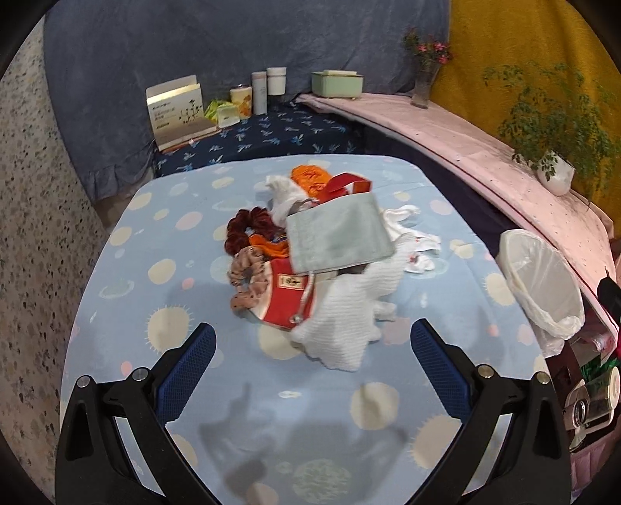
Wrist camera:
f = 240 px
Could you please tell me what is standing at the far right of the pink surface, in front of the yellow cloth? A potted green plant
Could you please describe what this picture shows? A two-jawed gripper is held over a table with a pale blue spotted cover and a pile of small fabric items, with plants, containers and a lined bin around it.
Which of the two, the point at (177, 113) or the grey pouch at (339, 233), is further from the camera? point at (177, 113)
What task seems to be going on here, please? Possibly sorting or tidying small fabric items
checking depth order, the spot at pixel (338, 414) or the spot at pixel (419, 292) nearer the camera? spot at pixel (338, 414)
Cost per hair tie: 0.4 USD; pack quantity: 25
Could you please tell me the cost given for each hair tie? The cost given is 0.4 USD per hair tie.
